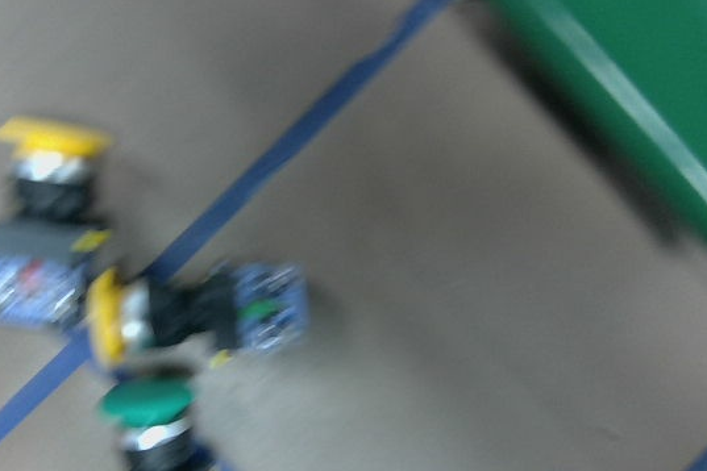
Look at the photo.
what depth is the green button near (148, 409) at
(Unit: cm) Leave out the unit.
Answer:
25.5
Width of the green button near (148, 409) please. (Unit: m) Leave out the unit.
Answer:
0.021
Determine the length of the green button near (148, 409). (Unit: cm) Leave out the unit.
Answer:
3.9
